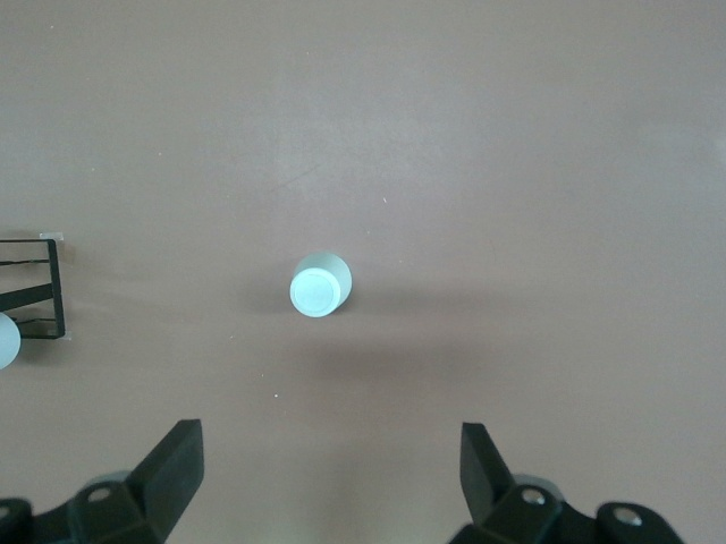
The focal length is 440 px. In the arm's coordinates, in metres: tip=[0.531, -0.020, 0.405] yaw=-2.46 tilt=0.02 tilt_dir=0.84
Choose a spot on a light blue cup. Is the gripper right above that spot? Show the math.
Light blue cup: at (321, 283)
Going straight down, the gripper lands at: (360, 282)
Gap right in the image ≈ -0.040 m
Gap up in the image ≈ 0.011 m
Image right, in the arm's axes = (cos(yaw), sin(yaw)) = (cos(-2.46), sin(-2.46)) = (-0.777, -0.630)
Image up, in the arm's axes = (-sin(yaw), cos(yaw)) = (0.630, -0.777)
Move = gap right × image right + gap up × image up = -0.040 × (-0.777, -0.630) + 0.011 × (0.630, -0.777) = (0.038, 0.017) m
Goal = tip + move = (0.531, -0.020) + (0.038, 0.017) = (0.569, -0.003) m
Distance to move = √(0.038² + 0.017²) = 0.042 m
Lined up (within 0.02 m)? 0.042 ≥ 0.02, so no
